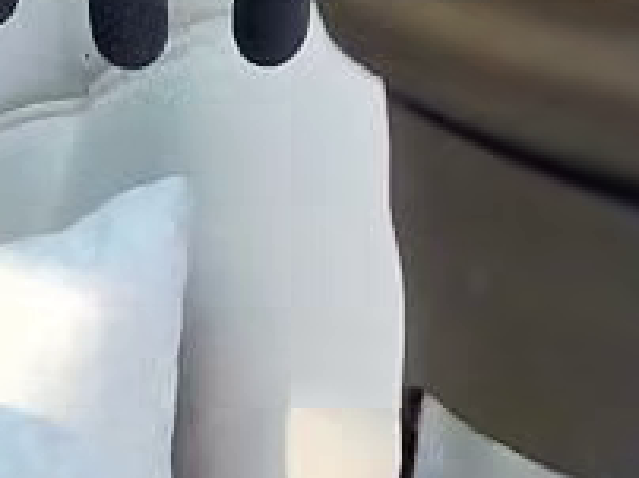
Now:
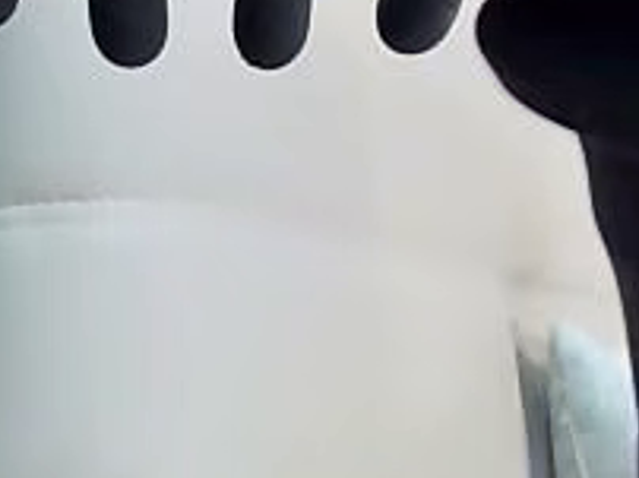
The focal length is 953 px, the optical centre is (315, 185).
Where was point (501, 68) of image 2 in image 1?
on the gripper
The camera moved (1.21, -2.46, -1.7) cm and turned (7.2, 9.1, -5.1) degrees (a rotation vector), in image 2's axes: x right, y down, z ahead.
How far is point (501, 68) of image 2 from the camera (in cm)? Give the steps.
In image 1: it moves with the camera, so can't triangulate
Depth by eye ≈ 7.2 cm
